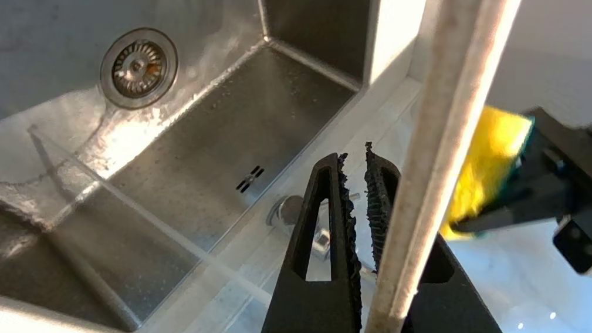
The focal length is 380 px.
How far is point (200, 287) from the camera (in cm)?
51.8
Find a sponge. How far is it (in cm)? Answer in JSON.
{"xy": [503, 129], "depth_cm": 21.2}
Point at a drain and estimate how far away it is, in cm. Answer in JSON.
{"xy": [140, 60], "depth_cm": 50.3}
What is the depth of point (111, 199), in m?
0.54
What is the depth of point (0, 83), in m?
0.38
